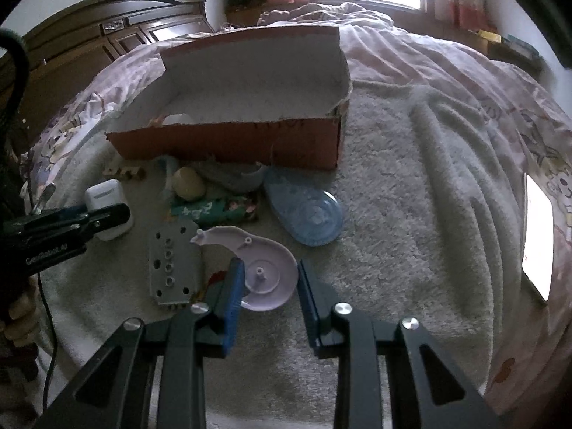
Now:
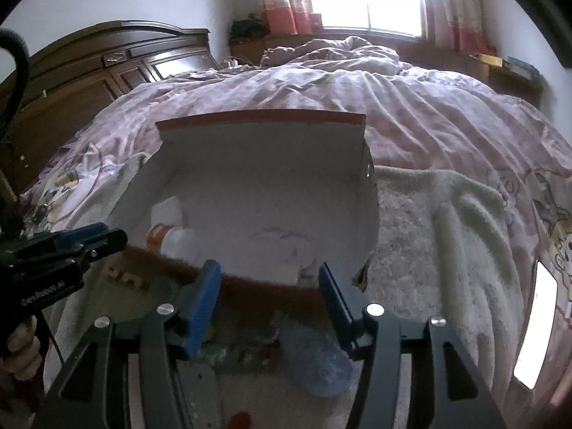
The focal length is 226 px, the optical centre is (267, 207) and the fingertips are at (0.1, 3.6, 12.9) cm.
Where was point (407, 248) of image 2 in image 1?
[386, 131]
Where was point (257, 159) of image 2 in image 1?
[249, 74]
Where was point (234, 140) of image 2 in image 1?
[229, 58]
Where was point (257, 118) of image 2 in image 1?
[249, 37]
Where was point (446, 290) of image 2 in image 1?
[430, 161]
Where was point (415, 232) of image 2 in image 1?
[394, 121]
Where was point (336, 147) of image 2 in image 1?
[317, 56]
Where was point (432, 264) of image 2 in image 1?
[412, 145]
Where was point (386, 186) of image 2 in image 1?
[365, 92]
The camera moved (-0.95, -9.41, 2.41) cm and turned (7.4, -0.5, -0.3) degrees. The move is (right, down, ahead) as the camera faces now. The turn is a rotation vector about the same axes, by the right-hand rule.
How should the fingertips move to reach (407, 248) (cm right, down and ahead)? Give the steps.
In image 1: (386, 131)
Lens distortion: too large to triangulate
Depth ≈ 19.0 cm
Right of the camera ≈ 13.7 cm
Down from the camera ≈ 4.0 cm
From the fingertips = (right, down, depth) - fingertips = (13.7, 4.0, 19.0) - (0.1, 3.6, 12.9) = (13.6, 0.4, 6.1) cm
Would the fingertips close on that exact spot? no
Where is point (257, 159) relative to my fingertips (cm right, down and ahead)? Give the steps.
In image 1: (249, 74)
Lens distortion: too large to triangulate
Depth ≈ 28.4 cm
Right of the camera ≈ -1.4 cm
Down from the camera ≈ -6.2 cm
From the fingertips = (right, down, depth) - fingertips = (-1.4, -6.2, 28.4) - (0.1, 3.6, 12.9) = (-1.5, -9.8, 15.5) cm
Would the fingertips close on that exact spot? no
